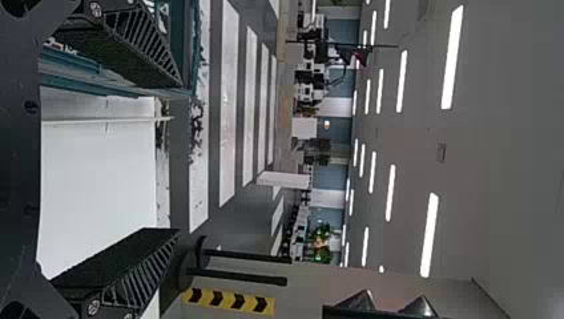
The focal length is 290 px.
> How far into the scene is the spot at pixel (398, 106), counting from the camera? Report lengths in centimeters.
Approximately 616.1 cm
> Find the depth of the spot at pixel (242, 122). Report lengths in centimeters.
Approximately 396.8 cm
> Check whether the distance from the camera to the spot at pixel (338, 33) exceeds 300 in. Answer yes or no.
Yes
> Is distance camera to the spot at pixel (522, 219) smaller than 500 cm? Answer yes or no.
Yes
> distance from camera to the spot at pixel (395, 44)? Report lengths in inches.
Approximately 270.5 in
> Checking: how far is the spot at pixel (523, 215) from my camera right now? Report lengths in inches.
Approximately 88.2 in
